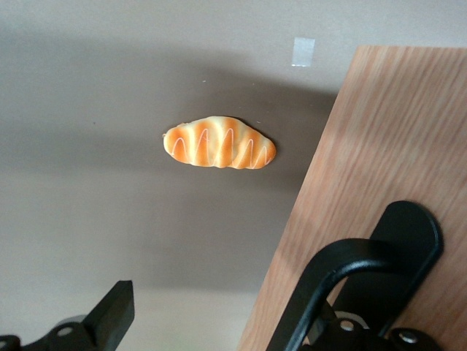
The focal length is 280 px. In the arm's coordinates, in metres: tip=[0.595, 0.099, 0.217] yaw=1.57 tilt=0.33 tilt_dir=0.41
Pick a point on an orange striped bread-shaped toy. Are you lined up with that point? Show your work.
Orange striped bread-shaped toy: pixel (219, 142)
Going straight down, the gripper lands at: (202, 154)
Offset right in the image ≈ 0.020 m
Offset up in the image ≈ 0.012 m
Image right, in the arm's axes = (cos(yaw), sin(yaw)) = (cos(1.57), sin(1.57)) = (0.001, 1.000)
Image up, in the arm's axes = (-sin(yaw), cos(yaw)) = (-1.000, 0.001)
Move = offset right × image right + offset up × image up = 0.020 × (0.001, 1.000) + 0.012 × (-1.000, 0.001) = (-0.012, 0.020) m
Target = tip + move = (0.595, 0.099) + (-0.012, 0.020) = (0.583, 0.119) m
Length of the move = √((-0.012)² + 0.020²) = 0.023 m
Lined up (within 0.02 m)? 0.023 ≥ 0.02, so no
